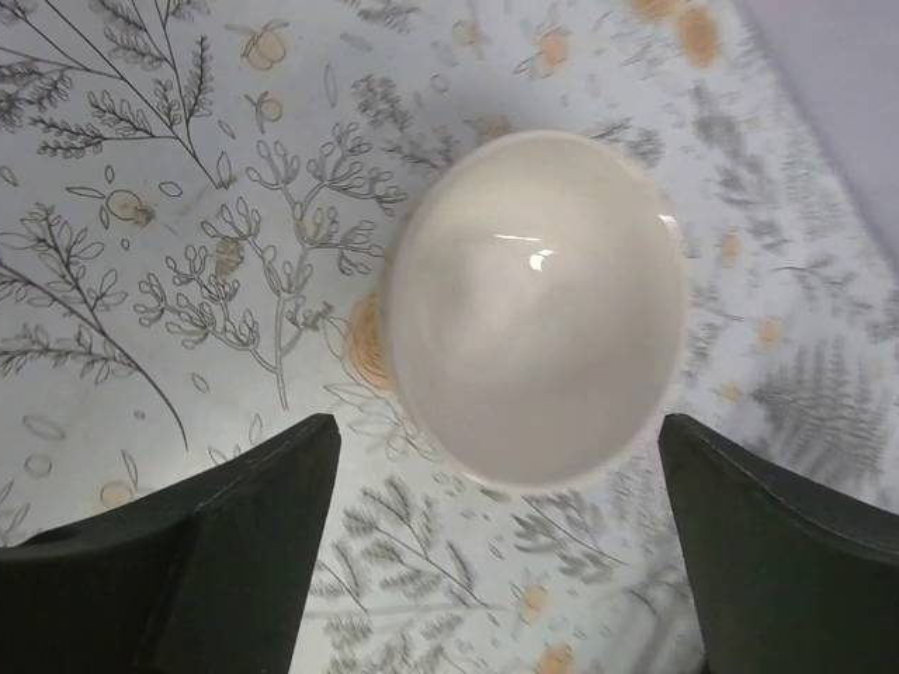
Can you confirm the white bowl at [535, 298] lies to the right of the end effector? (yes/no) yes
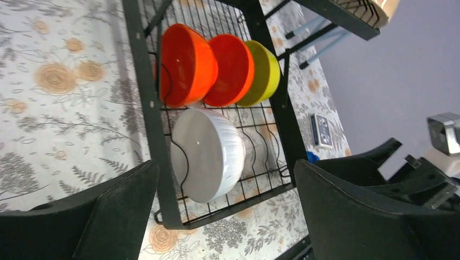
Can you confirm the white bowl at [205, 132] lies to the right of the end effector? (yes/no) no
